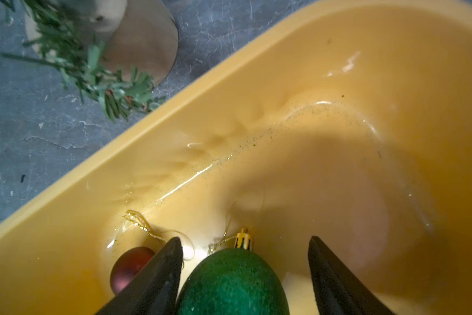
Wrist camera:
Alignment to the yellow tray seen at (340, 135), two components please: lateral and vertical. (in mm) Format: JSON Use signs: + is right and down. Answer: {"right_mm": 59, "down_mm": -44}
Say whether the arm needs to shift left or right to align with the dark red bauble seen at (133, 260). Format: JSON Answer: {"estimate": "left"}
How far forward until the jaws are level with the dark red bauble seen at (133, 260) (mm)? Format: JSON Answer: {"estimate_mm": 12}
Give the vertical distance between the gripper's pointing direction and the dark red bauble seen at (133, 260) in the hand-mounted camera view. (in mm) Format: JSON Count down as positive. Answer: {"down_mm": 26}
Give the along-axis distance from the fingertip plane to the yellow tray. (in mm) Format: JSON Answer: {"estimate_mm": 45}
